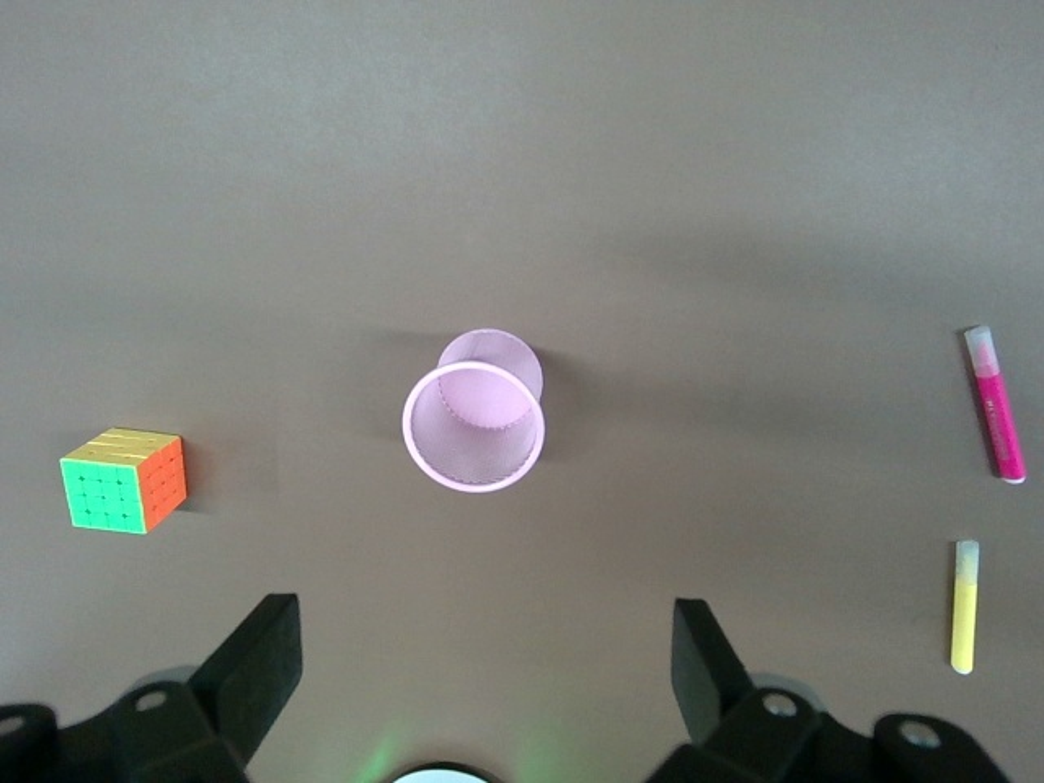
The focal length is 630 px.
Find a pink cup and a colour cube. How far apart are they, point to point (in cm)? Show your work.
Pink cup: pixel (475, 428), depth ~ 49.2 cm
Colour cube: pixel (124, 480), depth ~ 47.0 cm
Difference in the image plane ~ 26.4 cm
Depth difference = 49.2 - 47.0 = 2.2 cm
Total distance = sqrt(difference in the image plane**2 + depth difference**2) = sqrt(26.4**2 + 2.2**2) = 26.5 cm
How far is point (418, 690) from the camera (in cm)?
59.9
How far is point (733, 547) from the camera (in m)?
0.526
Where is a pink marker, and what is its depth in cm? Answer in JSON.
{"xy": [995, 403], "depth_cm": 46.5}
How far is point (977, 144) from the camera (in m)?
0.412
